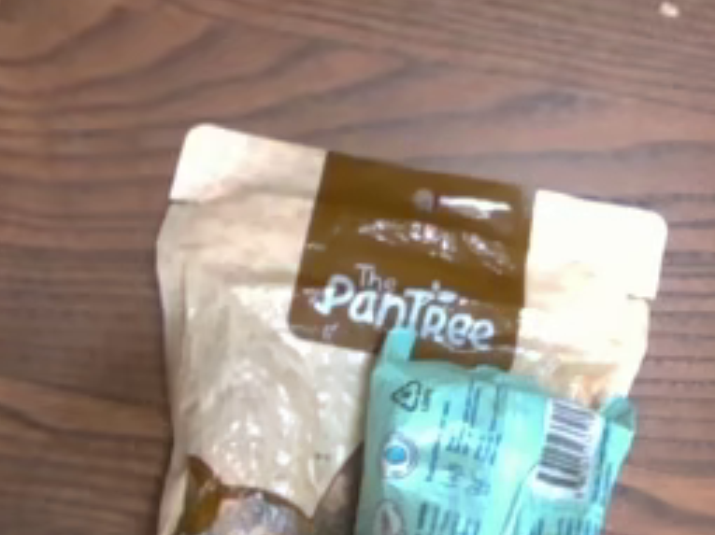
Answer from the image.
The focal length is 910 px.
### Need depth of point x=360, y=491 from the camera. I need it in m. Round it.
0.26 meters

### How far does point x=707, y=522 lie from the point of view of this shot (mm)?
288 millimeters

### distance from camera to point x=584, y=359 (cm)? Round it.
28 centimeters

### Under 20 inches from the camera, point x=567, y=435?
yes

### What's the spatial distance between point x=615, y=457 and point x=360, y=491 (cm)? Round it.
7 centimeters

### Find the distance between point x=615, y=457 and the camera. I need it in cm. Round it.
26 centimeters

